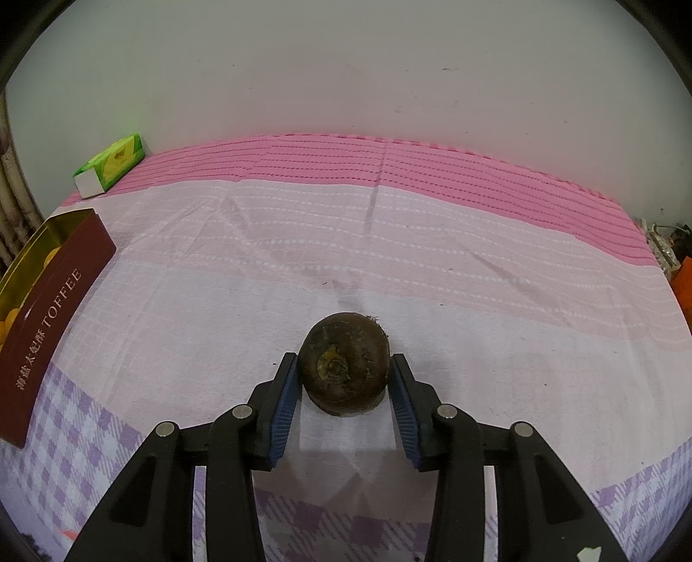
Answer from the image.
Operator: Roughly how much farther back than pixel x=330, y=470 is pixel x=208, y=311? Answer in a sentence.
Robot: The depth offset of pixel x=208, y=311 relative to pixel x=330, y=470 is 2.1 in.
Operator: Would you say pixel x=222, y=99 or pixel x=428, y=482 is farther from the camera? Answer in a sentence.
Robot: Looking at pixel x=222, y=99 and pixel x=428, y=482, the one further back is pixel x=222, y=99.
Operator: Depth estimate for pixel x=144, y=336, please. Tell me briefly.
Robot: Pixel x=144, y=336 is at a depth of 5.2 in.
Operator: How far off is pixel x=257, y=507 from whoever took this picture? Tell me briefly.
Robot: In camera coordinates, pixel x=257, y=507 has a depth of 3.2 in.
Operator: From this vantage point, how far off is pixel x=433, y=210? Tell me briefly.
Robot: Pixel x=433, y=210 has a depth from the camera of 8.4 in.
